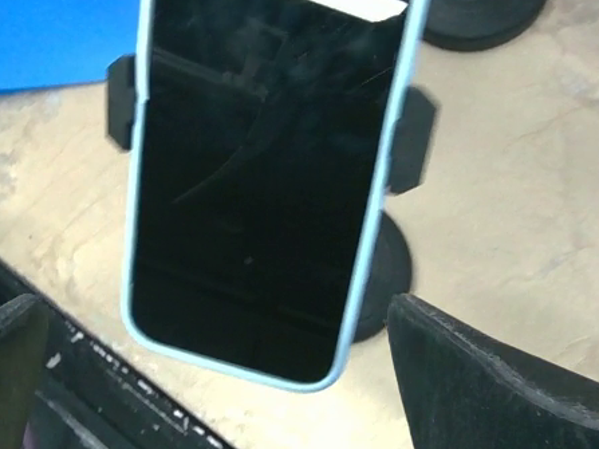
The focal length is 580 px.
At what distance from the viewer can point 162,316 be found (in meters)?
0.185

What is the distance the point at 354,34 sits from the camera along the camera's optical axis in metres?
0.157

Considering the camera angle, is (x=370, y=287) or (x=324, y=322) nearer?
(x=324, y=322)

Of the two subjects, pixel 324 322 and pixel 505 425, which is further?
pixel 324 322

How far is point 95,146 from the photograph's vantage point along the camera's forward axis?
20.05 inches

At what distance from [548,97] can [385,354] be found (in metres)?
0.220

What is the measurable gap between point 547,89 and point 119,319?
37.2cm

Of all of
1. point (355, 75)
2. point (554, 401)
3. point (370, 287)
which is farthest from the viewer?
point (370, 287)

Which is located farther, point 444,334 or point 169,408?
point 169,408

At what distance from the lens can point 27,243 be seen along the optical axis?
1.642 ft

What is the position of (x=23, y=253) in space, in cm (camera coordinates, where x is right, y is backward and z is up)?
(-25.0, -49.9, -2.6)

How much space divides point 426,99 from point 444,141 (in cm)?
30.9

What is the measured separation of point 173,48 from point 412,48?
6.5 centimetres

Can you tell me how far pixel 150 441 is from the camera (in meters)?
0.435

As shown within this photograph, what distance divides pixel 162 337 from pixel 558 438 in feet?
0.437

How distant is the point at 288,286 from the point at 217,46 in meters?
0.072

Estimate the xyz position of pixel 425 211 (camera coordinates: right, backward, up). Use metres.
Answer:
(0.091, -0.444, 0.009)

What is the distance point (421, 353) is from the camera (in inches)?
5.10

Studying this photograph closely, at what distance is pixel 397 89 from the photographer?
0.156m

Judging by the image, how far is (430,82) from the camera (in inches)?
18.37

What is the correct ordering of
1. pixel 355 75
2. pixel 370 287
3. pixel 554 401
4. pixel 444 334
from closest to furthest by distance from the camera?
pixel 554 401 < pixel 444 334 < pixel 355 75 < pixel 370 287

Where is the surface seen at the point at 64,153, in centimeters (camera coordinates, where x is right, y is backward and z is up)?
(-21.5, -51.4, 6.6)

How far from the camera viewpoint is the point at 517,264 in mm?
425
